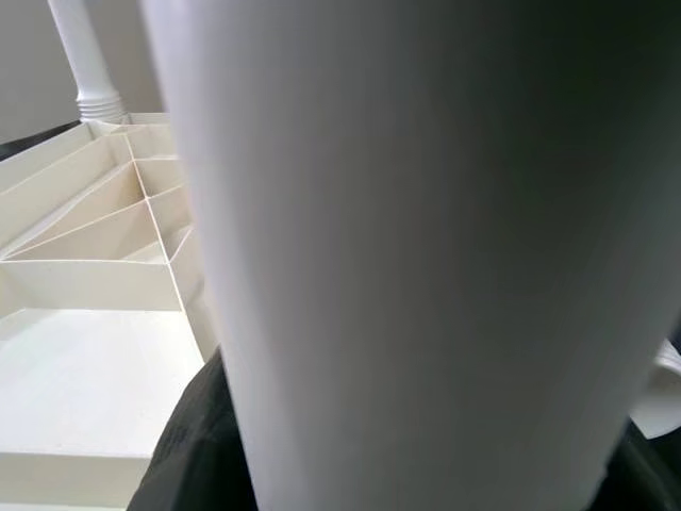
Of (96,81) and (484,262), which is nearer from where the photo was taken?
(484,262)

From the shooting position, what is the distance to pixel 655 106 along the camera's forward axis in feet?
0.129

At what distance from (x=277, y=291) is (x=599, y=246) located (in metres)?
0.036

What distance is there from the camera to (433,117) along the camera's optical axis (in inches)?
1.57

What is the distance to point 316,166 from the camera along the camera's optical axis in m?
0.043

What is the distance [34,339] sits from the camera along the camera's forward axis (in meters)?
0.215

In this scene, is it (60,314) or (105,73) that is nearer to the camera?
(60,314)

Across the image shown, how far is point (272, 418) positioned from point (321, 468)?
11 millimetres

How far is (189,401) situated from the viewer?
0.209ft

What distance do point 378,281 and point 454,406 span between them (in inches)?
0.81

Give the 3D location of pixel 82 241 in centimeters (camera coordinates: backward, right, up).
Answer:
(-26.4, -16.0, 0.4)

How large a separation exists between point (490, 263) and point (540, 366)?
17mm

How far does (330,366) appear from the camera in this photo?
53 millimetres

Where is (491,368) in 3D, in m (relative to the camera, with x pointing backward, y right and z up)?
(-0.052, 0.018, -0.015)

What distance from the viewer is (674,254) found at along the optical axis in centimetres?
4.8

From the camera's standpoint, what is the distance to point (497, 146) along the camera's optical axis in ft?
0.132

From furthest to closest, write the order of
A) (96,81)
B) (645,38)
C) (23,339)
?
(96,81) → (23,339) → (645,38)

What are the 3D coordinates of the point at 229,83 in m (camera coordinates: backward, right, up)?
(-0.043, -0.011, 0.017)

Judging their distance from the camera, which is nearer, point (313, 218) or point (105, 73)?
point (313, 218)

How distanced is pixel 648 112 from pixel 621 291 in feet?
0.066

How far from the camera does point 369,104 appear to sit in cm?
4.0

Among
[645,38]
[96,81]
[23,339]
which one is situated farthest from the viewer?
[96,81]
